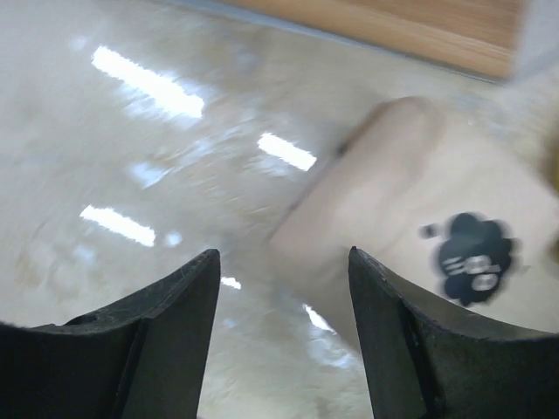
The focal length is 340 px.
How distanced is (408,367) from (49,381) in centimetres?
6.8

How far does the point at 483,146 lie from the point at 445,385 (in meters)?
0.113

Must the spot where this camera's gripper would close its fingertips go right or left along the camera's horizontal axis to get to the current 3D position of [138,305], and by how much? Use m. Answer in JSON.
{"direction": "left", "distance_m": 0.035}

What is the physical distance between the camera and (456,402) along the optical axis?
0.198 ft

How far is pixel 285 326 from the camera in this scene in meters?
0.241

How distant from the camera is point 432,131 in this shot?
0.143m

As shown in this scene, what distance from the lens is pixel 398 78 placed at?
0.239 meters

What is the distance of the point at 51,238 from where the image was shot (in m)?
0.228

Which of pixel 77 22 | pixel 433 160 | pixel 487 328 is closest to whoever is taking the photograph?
pixel 487 328

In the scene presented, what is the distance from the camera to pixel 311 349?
0.797 ft

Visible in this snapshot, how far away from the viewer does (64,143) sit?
0.742 feet

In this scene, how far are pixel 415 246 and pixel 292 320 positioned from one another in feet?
0.430

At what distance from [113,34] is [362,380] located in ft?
0.964

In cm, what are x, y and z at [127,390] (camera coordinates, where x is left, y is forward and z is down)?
(3.0, 6.5, 3.4)

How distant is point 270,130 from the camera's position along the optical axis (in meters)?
0.235

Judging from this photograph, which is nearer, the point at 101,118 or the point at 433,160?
the point at 433,160

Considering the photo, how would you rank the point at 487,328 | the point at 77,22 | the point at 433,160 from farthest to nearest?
the point at 77,22
the point at 433,160
the point at 487,328

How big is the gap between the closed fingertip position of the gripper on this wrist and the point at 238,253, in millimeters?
93

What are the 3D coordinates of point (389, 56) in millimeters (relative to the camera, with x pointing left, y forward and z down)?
(-72, 238, -110)

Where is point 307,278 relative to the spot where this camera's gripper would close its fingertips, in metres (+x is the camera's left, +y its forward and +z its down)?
(-0.011, 0.002, 0.010)

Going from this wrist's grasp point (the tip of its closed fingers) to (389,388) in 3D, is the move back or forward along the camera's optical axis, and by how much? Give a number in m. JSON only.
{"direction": "back", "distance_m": 0.058}

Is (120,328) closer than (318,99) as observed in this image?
Yes

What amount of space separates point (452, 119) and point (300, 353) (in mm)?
180

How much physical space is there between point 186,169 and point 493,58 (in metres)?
0.221

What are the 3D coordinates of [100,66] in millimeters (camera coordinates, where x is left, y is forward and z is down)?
(123, 226, -98)

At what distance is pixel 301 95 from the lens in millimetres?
235

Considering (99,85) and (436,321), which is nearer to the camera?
(436,321)
